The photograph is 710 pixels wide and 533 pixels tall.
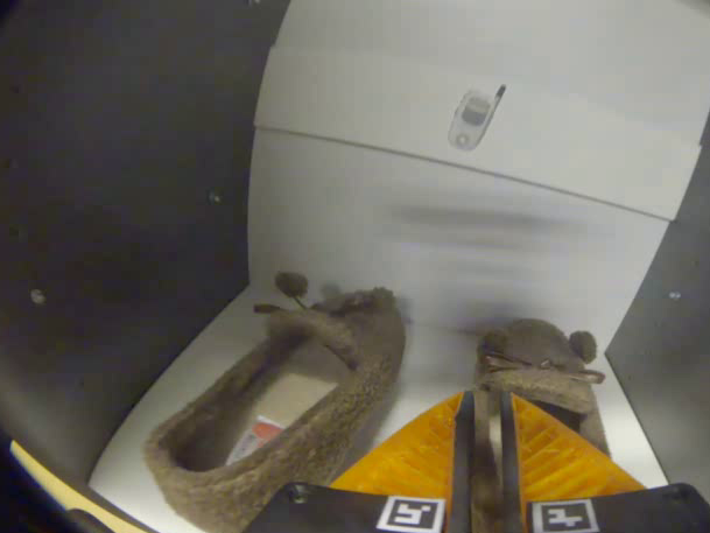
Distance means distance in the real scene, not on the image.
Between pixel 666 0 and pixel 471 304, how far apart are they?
1.085ft

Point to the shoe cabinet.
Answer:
[98,198]

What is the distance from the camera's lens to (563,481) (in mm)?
74

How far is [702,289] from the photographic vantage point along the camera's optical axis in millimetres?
166

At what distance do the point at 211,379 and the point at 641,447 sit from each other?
0.29 metres

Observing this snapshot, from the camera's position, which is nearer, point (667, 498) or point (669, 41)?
point (667, 498)

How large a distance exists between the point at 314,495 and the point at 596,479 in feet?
0.23

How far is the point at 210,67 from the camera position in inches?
7.97

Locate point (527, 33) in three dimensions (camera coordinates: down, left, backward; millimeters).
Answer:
(-186, -101, -197)

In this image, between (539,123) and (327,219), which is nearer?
(539,123)

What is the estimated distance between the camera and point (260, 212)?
12.57 inches

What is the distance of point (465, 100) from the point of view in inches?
9.14

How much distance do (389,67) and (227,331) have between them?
0.25 metres

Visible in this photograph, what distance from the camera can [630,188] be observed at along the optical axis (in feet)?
0.71

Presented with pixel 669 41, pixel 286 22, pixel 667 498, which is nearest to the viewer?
pixel 667 498

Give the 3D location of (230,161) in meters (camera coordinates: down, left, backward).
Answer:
(-0.086, 0.101, -0.274)

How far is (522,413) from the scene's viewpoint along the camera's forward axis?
0.12m

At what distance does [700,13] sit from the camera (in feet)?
0.44
